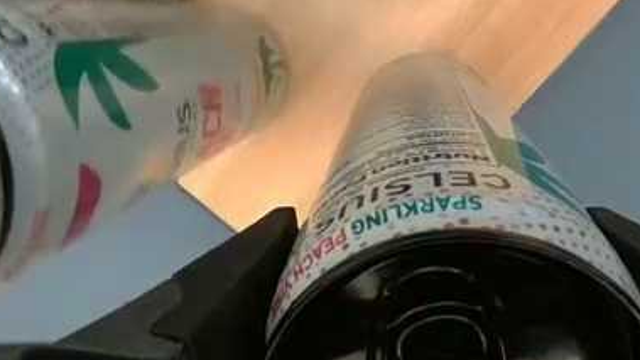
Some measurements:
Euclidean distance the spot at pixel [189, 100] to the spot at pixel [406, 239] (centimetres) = 10
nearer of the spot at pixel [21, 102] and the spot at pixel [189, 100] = spot at pixel [21, 102]
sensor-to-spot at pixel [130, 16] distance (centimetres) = 15
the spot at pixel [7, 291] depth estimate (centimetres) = 34
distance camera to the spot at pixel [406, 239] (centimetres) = 7
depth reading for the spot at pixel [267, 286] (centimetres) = 8
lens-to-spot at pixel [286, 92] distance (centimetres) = 24
